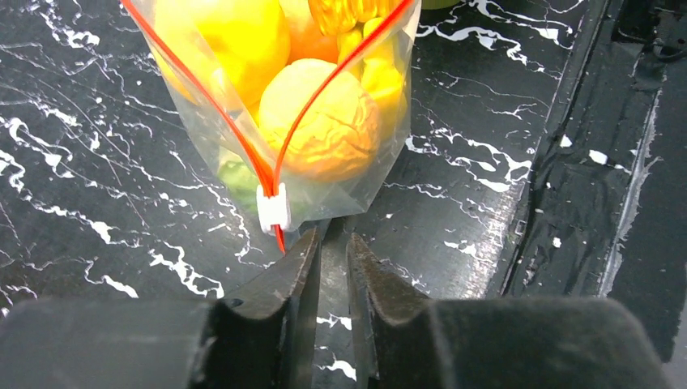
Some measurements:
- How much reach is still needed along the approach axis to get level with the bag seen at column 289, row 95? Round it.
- 6 cm.
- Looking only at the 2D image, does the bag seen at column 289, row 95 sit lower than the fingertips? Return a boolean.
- False.
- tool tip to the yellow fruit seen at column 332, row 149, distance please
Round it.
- 4 cm.
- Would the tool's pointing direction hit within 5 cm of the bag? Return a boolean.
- True
